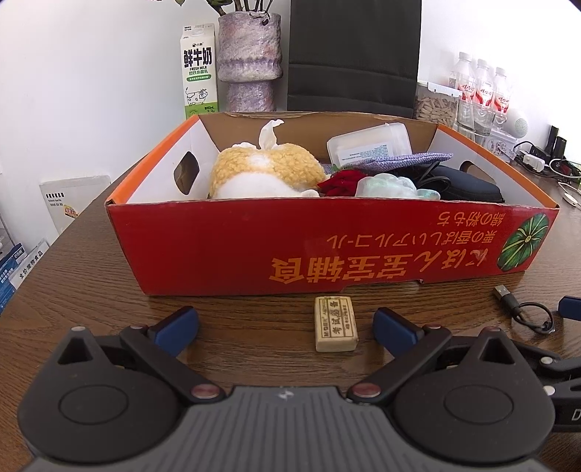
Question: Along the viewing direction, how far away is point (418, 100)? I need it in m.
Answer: around 0.470 meters

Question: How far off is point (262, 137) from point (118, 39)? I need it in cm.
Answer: around 65.2 centimeters

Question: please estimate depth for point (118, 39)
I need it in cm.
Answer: around 47.7 centimeters

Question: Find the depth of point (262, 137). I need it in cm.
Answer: around 24.1 centimeters

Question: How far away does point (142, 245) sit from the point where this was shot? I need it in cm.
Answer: around 13.4 centimeters

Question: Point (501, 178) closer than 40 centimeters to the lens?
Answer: yes

